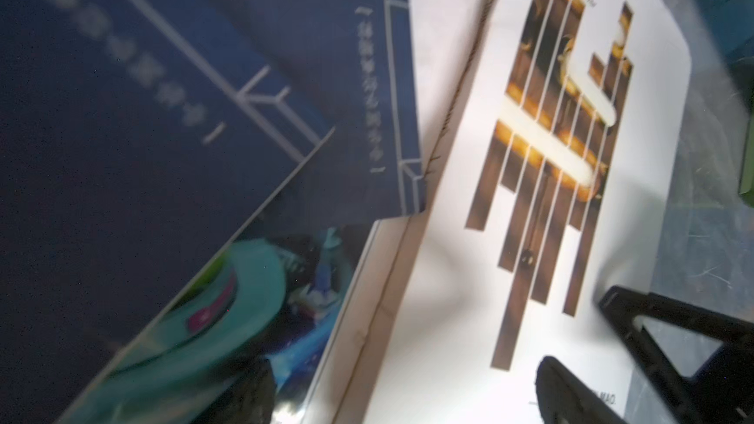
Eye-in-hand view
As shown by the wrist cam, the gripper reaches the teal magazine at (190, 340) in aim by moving up.
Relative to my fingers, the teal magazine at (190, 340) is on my left.
